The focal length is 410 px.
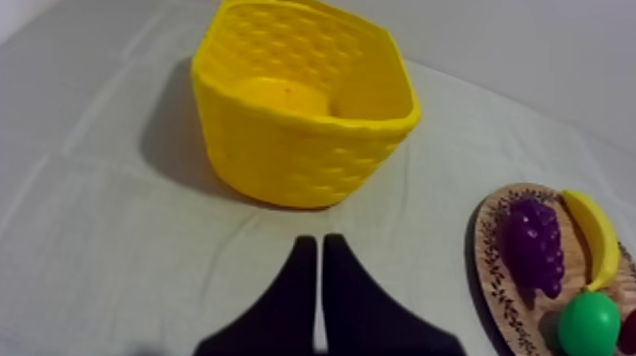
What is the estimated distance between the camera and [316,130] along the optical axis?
0.974ft

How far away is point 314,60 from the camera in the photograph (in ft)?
1.603

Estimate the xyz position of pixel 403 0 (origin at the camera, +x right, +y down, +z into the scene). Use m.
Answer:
(0.139, -0.288, 0.617)

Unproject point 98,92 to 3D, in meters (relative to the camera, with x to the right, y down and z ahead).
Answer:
(-0.254, -0.099, 0.423)

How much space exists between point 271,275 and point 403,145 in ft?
0.851

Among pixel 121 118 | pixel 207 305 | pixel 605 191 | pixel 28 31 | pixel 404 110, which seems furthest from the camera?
pixel 605 191

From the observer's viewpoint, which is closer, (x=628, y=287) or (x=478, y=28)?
(x=628, y=287)

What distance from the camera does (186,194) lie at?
36.0 cm

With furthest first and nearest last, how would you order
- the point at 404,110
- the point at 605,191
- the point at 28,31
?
the point at 605,191, the point at 28,31, the point at 404,110

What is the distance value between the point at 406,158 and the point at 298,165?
203 mm

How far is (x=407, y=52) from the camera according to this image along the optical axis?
674mm

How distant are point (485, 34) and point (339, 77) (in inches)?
12.71

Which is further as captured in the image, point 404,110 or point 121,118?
point 121,118

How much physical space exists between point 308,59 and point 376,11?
0.728 ft

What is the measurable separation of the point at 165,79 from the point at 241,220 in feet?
0.743

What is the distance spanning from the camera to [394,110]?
0.373 metres

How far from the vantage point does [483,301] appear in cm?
36.0

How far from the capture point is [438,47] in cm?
66.2

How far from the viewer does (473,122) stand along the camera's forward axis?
605 millimetres

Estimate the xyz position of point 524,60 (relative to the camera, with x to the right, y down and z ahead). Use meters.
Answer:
(0.372, -0.211, 0.654)

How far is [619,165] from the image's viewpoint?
2.255 ft

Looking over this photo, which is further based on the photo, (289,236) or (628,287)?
(628,287)

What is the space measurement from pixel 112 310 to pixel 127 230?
0.076 m
